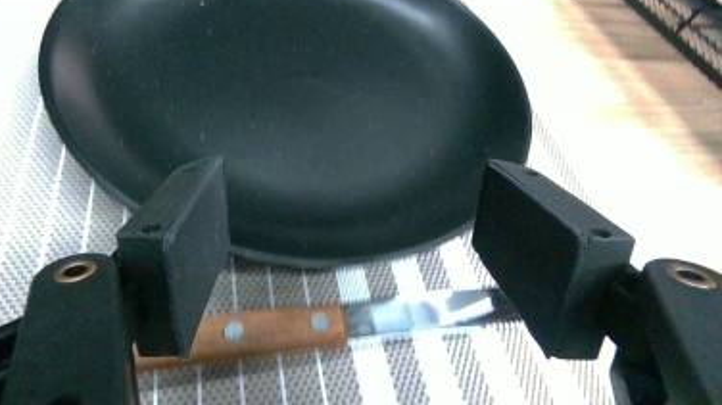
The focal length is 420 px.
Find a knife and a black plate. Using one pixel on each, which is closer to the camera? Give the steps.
Knife: at (248, 333), depth ≈ 12.8 cm
Black plate: at (283, 56), depth ≈ 21.2 cm
Depths: 12.8 < 21.2
Closer: knife
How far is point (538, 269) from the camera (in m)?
0.081
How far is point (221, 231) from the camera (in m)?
0.097
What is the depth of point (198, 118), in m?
0.179
